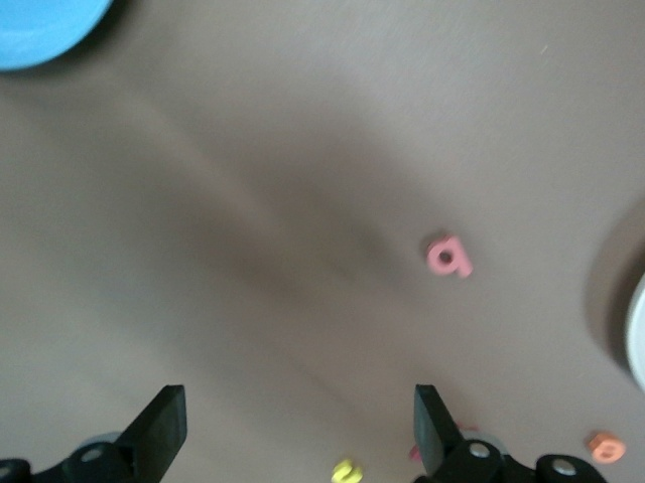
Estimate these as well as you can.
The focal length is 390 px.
point (486, 407) range from camera: 337 mm
farther from lens, point (442, 460) or point (147, 239): Point (147, 239)
distance camera to point (513, 384): 326 mm
